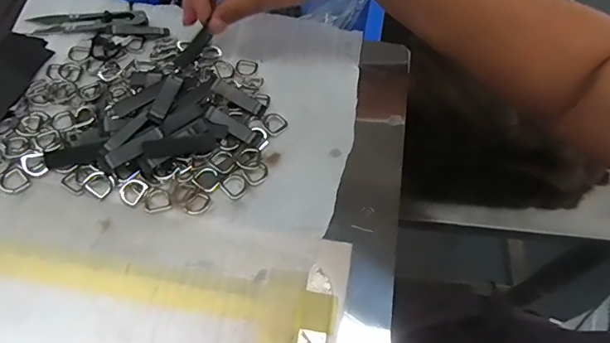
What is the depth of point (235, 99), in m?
0.36
